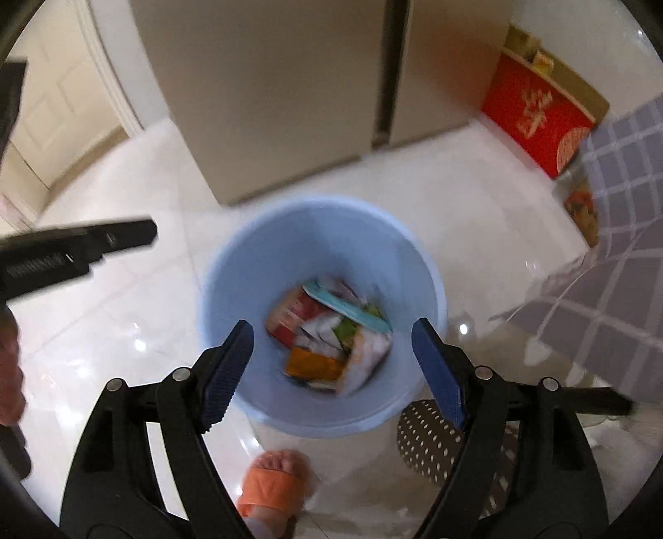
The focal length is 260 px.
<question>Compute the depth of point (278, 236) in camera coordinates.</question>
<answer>About 35 centimetres from the camera.</answer>
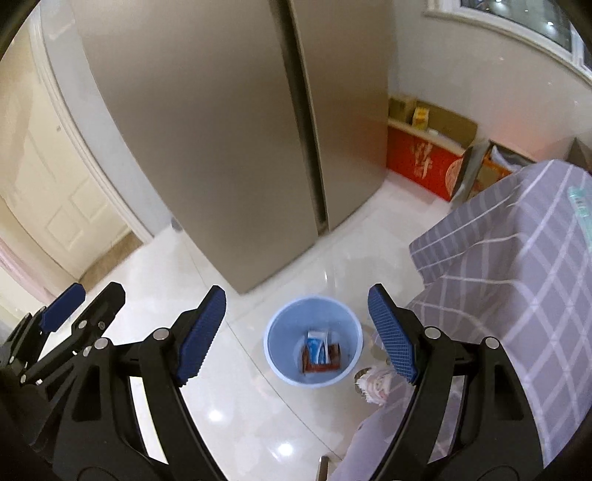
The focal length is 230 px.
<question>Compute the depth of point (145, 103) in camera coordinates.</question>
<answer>About 32 centimetres from the camera.</answer>
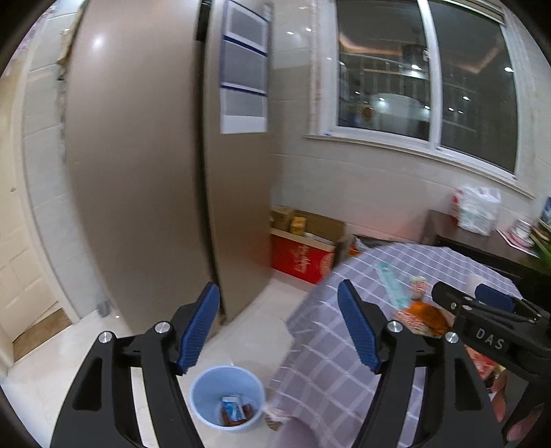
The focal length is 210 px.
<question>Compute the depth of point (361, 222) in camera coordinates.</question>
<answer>About 130 centimetres from the camera.</answer>
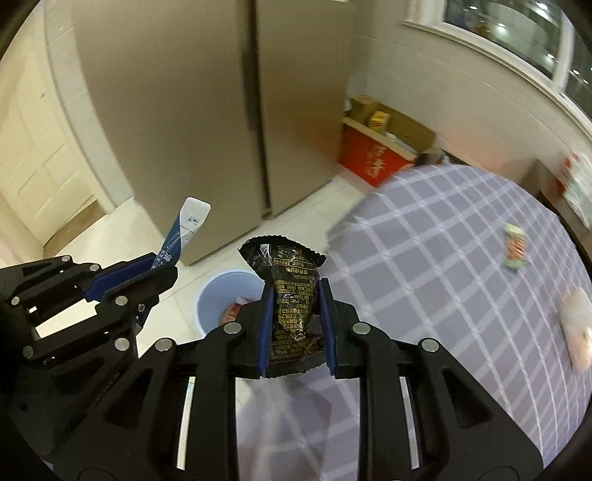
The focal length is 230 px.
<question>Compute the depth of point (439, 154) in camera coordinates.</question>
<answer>About 92 centimetres from the camera.</answer>
